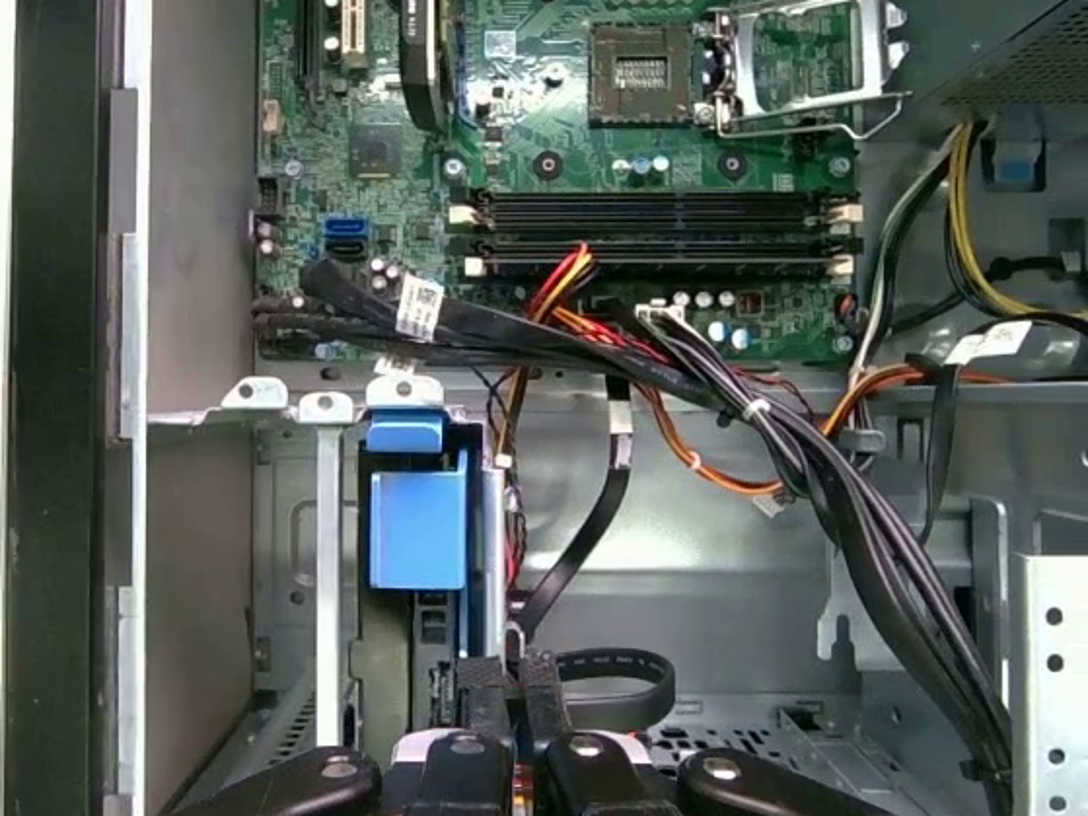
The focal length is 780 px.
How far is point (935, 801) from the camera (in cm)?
25.5
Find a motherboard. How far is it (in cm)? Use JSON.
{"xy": [489, 78], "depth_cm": 31.8}
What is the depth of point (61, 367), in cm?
16.1
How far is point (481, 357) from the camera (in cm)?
25.5
